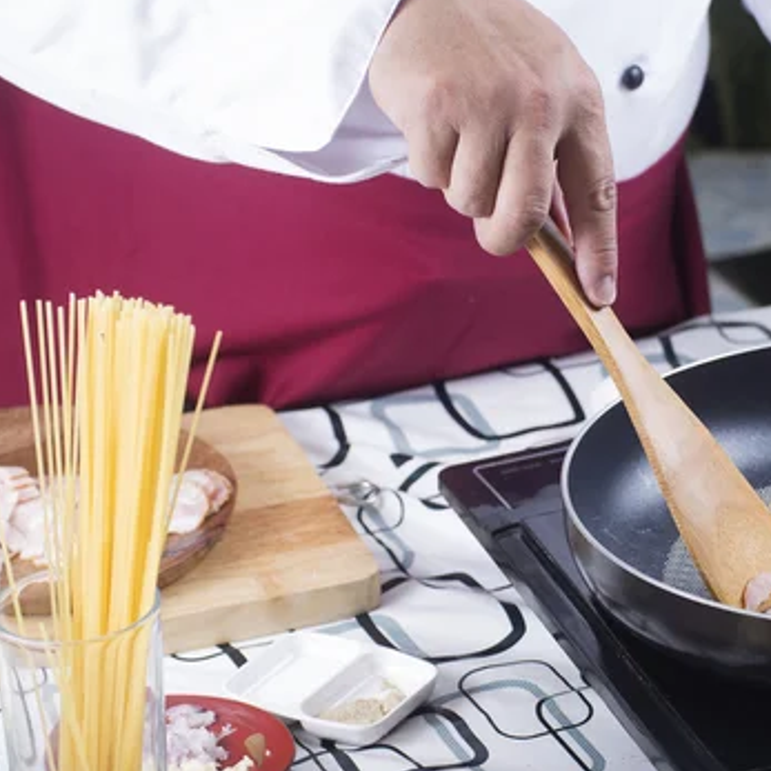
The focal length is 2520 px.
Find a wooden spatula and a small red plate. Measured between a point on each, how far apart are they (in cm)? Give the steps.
Wooden spatula: at (678, 452), depth ≈ 116.5 cm
Small red plate: at (243, 732), depth ≈ 114.2 cm
Offset in the image plane ≈ 23.5 cm
Depth offset = 116.5 − 114.2 = 2.3 cm
Distance = √(offset in the image plane² + depth offset²) = √(23.5² + 2.3²) = 23.6 cm
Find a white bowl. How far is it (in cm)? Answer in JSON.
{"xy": [332, 683], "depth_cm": 117.5}
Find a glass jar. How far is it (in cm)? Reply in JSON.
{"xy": [78, 701], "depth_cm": 98.5}
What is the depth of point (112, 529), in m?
0.979
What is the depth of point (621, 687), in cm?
107.8
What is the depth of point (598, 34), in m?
1.429
